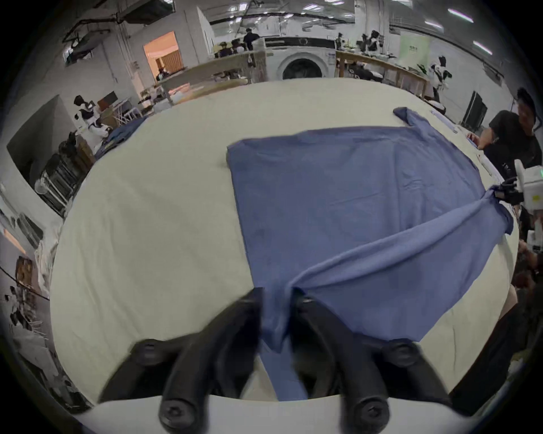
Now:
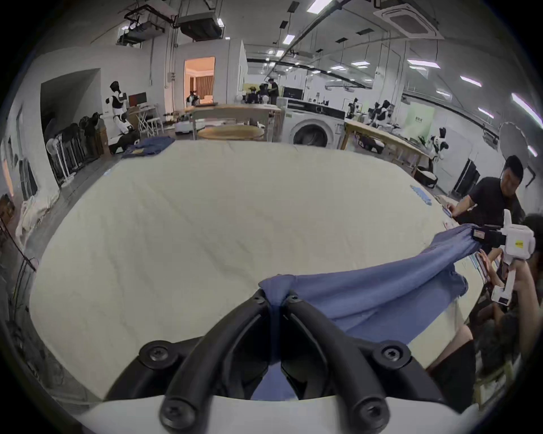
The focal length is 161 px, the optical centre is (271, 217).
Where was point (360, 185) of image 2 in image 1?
[379, 108]
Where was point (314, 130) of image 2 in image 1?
[303, 66]
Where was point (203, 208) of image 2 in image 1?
[177, 177]
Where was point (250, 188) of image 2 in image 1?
[239, 132]
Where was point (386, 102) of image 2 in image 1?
[374, 33]
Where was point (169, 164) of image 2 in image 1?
[139, 142]
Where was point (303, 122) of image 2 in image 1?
[288, 58]
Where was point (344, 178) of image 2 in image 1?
[359, 103]
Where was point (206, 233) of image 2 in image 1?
[183, 213]
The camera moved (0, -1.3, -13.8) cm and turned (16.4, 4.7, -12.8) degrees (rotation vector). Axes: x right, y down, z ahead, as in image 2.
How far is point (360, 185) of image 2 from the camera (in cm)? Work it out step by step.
In image 1: (379, 108)
Lens distortion: too large to triangulate
Depth by eye ~ 61.1 cm
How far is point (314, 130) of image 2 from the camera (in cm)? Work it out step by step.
In image 1: (303, 66)
Lens distortion: too large to triangulate
Depth by eye ~ 133.8 cm
